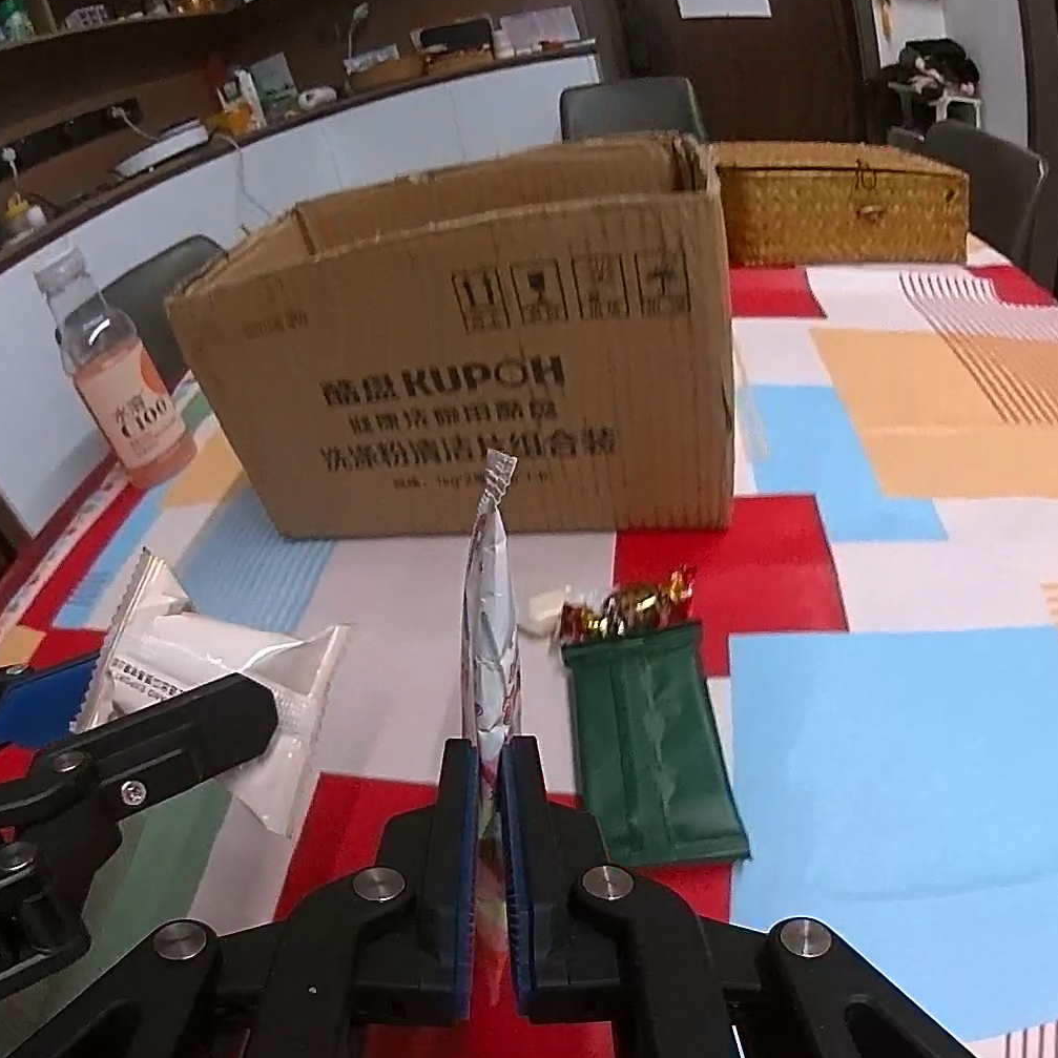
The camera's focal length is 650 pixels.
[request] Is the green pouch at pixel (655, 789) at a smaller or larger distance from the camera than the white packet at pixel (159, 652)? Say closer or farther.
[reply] farther
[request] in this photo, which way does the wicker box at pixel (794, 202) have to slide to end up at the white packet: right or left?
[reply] left
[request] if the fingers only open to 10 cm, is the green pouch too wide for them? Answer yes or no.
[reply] No.
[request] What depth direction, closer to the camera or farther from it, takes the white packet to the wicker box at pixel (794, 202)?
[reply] farther
